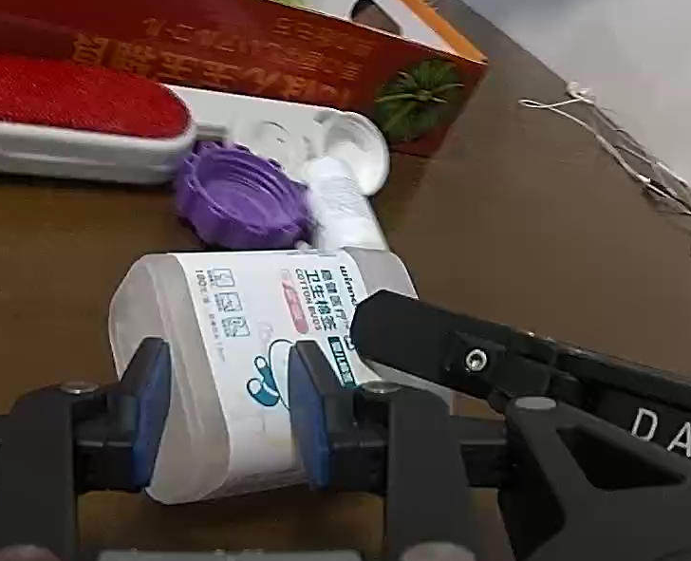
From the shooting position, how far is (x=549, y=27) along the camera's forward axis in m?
0.858

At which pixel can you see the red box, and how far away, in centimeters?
(141,6), 28.5 centimeters

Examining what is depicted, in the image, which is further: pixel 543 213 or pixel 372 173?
pixel 543 213

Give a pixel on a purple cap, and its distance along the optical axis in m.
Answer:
[237, 194], 0.279 m

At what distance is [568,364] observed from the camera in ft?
0.423

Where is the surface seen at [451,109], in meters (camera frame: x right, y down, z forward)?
(0.065, -0.101, 0.415)

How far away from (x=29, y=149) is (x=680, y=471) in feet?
0.761

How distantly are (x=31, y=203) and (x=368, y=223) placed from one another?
0.133m

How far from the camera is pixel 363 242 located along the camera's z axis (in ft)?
0.914

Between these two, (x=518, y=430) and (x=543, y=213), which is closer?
(x=518, y=430)

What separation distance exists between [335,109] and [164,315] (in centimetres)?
23.9

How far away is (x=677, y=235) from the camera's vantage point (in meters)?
0.574

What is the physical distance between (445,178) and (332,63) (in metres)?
0.113

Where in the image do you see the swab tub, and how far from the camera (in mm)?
(237, 365), 159 mm

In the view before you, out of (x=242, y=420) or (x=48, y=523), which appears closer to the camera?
(x=48, y=523)

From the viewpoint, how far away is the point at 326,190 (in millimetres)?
300

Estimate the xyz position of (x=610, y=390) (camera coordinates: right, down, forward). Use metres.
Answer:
(0.048, 0.021, 0.122)

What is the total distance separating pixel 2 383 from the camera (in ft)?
0.600

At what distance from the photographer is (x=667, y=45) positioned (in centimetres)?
72.9

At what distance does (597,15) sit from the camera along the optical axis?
31.41 inches
